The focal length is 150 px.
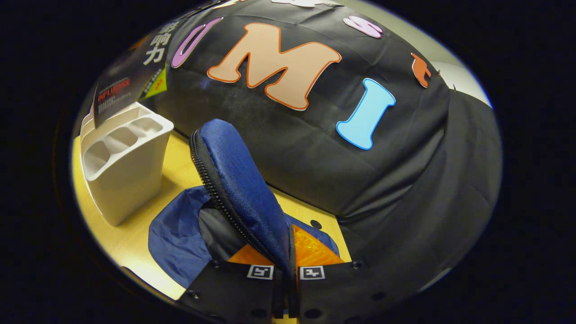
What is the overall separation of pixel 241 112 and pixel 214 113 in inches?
4.12

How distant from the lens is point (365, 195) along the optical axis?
0.527m

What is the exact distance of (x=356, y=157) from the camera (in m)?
0.466

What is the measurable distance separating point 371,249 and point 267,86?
0.951 metres

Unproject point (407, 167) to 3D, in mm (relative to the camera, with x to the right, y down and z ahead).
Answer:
(513, 5, 473)

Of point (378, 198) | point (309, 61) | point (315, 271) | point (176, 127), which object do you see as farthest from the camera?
point (378, 198)

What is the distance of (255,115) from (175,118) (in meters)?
0.361

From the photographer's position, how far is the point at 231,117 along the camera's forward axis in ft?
1.377

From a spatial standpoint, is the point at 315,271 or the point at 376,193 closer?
the point at 315,271

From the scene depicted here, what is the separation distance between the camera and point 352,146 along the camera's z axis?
451mm

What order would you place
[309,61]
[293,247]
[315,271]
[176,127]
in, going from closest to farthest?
[315,271], [293,247], [309,61], [176,127]

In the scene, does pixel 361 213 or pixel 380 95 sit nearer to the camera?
pixel 380 95

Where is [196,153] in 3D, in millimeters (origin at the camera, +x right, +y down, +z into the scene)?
(-56, -9, 75)

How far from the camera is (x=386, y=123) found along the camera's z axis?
416 millimetres

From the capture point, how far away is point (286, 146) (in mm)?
455

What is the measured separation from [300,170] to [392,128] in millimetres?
396

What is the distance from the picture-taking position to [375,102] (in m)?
0.392

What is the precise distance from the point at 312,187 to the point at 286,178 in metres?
0.102

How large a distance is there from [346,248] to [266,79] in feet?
2.206

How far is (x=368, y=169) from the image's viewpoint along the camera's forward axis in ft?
1.581

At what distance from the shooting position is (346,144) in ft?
1.472

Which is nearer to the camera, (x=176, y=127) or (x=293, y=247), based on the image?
(x=293, y=247)

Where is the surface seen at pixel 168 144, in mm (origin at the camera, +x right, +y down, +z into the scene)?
(-439, -88, 384)
